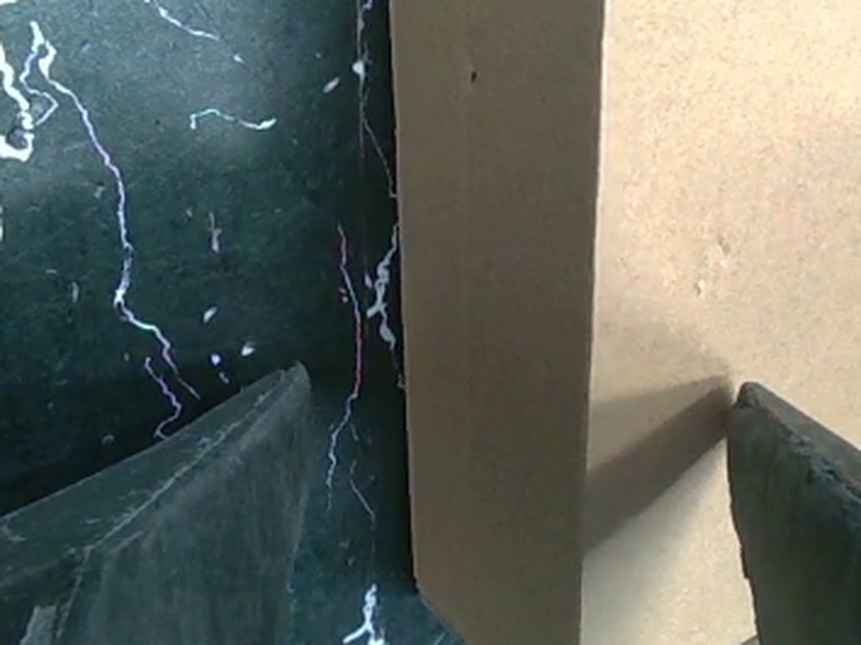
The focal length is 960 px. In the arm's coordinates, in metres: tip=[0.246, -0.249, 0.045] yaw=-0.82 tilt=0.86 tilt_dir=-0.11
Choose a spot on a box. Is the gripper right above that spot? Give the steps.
Box: at (738, 57)
Where the gripper would land: (513, 402)
Gap right in the picture ≈ 0.020 m
Gap up in the picture ≈ 0.054 m
Picture right, in the arm's axes = (cos(yaw), sin(yaw)) = (cos(-0.82), sin(-0.82)) = (0.682, -0.731)
Picture up, in the arm's axes = (-sin(yaw), cos(yaw)) = (0.731, 0.682)
Move = gap right * picture right + gap up * picture up = 0.020 * (0.682, -0.731) + 0.054 * (0.731, 0.682) = (0.053, 0.022) m
New position = tip + move = (0.246, -0.249) + (0.053, 0.022) = (0.299, -0.227) m
Length of the move = sqrt(0.053^2 + 0.022^2) = 0.057 m
Lined up (within 0.02 m)? 0.057 >= 0.02, so no
